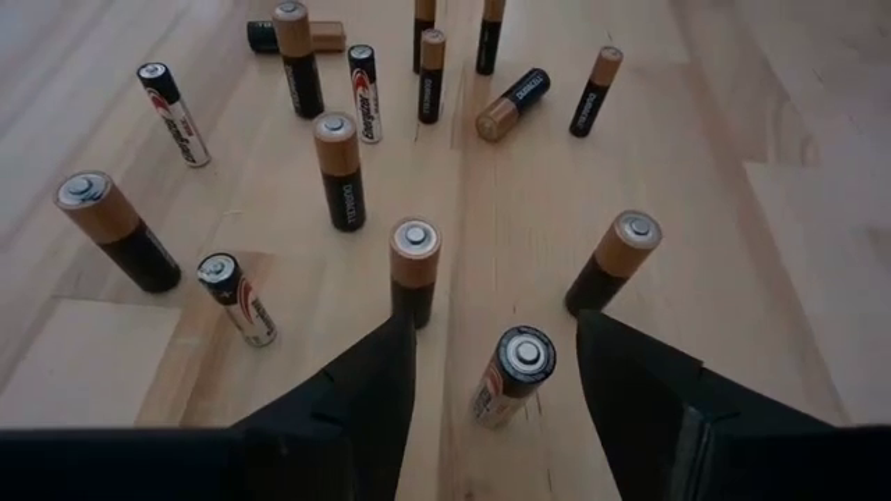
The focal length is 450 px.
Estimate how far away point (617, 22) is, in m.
0.28
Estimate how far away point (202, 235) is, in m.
0.17
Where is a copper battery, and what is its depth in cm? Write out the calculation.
Position in the image: (632, 237)
Opposite edges: (594, 251), (627, 279)
Span in the image = √((627 - 594)² + (279 - 251)²) = 43 px
Real span ≈ 1.3 cm
Depth = focal length × real span / span in the image = 450 × 1.3 / 43 = 13.6 cm
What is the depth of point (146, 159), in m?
0.19
